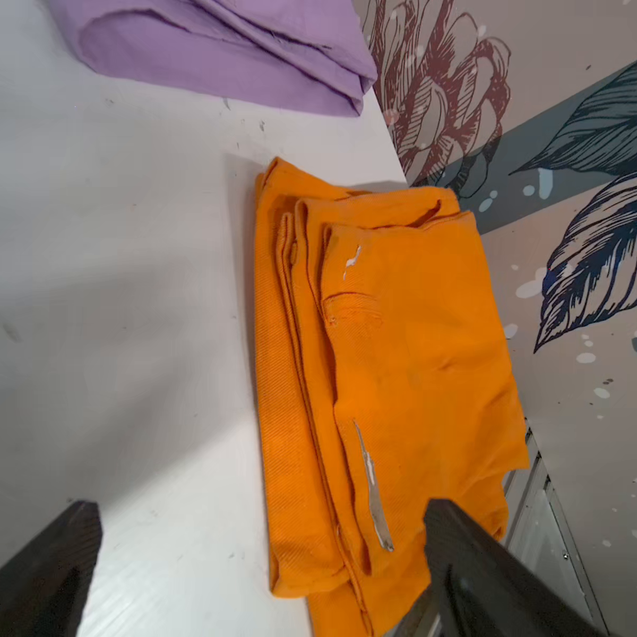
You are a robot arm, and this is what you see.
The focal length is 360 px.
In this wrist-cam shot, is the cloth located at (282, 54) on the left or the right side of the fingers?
Confirmed: right.

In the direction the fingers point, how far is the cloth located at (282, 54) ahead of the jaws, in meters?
The cloth located at (282, 54) is 0.252 m ahead.

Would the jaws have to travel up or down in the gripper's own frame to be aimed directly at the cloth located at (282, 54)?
The gripper should go up.

